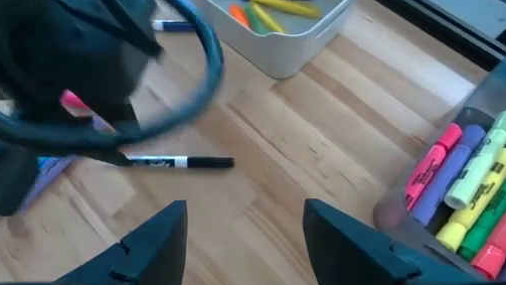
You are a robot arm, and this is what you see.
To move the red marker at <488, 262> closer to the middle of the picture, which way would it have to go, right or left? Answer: left
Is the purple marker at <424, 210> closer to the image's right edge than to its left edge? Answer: yes
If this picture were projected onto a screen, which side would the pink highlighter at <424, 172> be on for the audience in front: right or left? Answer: right
